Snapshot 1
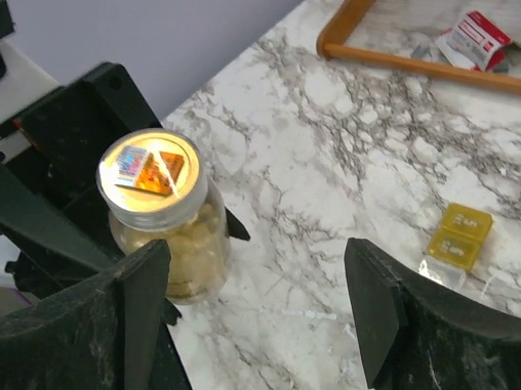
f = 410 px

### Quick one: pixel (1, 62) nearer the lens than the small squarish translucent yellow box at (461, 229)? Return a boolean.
true

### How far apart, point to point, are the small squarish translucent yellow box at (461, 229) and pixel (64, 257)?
approximately 0.324 m

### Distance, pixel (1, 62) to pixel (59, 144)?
approximately 0.047 m

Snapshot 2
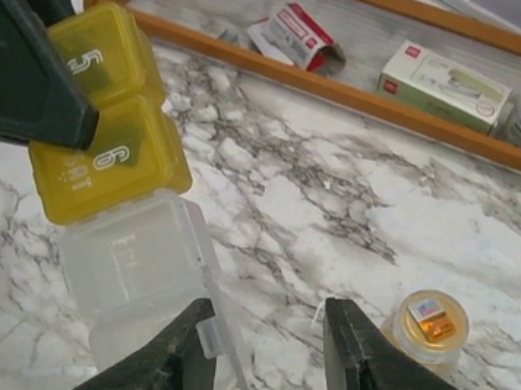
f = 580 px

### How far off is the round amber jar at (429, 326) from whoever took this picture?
approximately 0.304 m

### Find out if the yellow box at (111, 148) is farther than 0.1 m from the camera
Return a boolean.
true

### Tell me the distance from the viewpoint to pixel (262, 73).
approximately 0.548 m

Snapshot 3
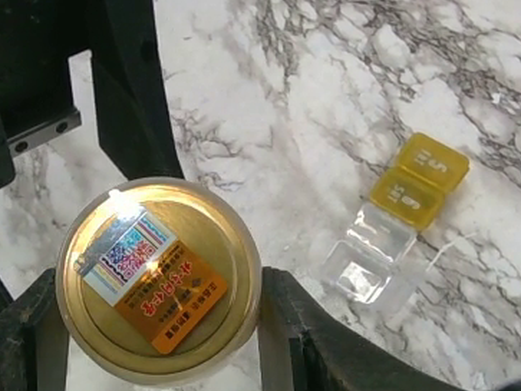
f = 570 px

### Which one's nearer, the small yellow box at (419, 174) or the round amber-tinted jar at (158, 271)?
the round amber-tinted jar

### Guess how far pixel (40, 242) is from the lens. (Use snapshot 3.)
approximately 0.428 m

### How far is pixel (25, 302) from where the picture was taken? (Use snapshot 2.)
approximately 0.408 m

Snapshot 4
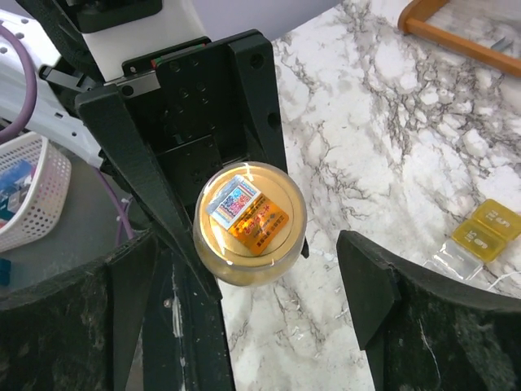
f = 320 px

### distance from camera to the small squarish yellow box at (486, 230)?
approximately 0.311 m

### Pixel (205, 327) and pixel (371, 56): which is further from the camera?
pixel (371, 56)

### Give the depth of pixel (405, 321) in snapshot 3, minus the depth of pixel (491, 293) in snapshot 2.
-0.061 m

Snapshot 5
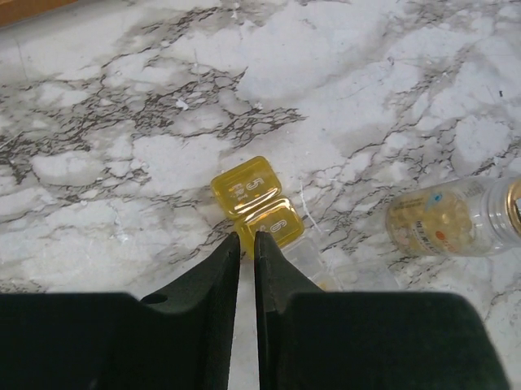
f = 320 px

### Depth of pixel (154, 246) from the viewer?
approximately 0.202 m

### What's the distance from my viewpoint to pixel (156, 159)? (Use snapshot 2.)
approximately 0.166 m

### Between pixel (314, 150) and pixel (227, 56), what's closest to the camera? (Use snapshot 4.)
pixel (227, 56)

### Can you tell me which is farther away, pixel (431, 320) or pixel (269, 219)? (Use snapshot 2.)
pixel (269, 219)

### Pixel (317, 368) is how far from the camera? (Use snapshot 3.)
approximately 0.085 m

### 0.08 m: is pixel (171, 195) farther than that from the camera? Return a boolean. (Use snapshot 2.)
true

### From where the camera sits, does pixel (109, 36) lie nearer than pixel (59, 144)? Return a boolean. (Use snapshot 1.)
false

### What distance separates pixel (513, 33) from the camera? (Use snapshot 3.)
approximately 0.427 m

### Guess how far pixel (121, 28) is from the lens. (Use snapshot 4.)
approximately 0.155 m

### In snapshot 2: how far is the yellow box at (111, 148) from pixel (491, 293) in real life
approximately 0.352 m

